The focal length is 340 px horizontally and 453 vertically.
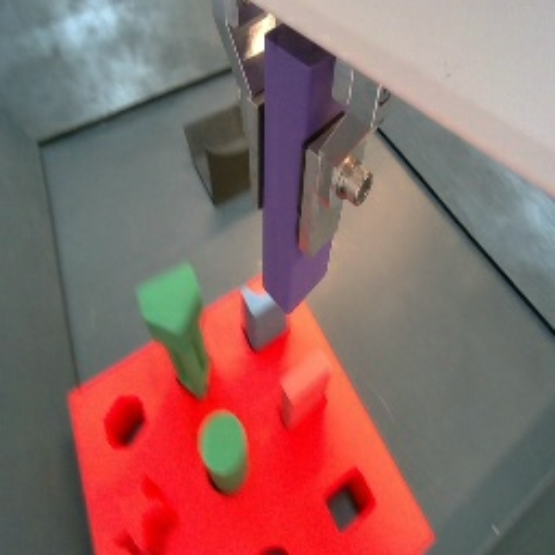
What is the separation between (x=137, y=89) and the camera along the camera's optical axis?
572mm

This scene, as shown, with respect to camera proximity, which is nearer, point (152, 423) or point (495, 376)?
point (152, 423)

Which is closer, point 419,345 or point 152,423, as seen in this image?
point 152,423

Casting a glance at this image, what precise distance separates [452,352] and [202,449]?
0.293 meters

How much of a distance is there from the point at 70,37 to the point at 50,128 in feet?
0.366

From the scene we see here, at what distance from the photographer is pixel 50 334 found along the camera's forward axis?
36.6 centimetres

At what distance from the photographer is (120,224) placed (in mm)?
465

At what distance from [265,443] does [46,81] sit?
0.537 metres

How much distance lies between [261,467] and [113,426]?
139 mm

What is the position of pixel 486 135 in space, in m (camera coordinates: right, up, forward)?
(0.039, 0.020, 0.060)

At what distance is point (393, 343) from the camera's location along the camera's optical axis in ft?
1.272

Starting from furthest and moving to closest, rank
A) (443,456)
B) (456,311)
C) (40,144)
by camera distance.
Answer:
1. (40,144)
2. (456,311)
3. (443,456)

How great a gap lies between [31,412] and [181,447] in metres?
0.146

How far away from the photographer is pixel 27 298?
36.7 centimetres

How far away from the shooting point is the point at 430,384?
14.40 inches

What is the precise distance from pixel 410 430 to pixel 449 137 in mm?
317

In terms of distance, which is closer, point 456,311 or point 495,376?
point 495,376

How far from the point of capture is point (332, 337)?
391mm

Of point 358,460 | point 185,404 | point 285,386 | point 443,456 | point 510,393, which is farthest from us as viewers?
point 510,393

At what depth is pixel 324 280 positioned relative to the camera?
16.74 inches

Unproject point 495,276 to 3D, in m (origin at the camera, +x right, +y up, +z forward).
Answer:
(0.286, 0.003, 0.429)

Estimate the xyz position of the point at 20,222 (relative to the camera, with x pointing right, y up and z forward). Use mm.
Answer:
(-310, 54, 416)

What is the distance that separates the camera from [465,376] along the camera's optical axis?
1.214ft
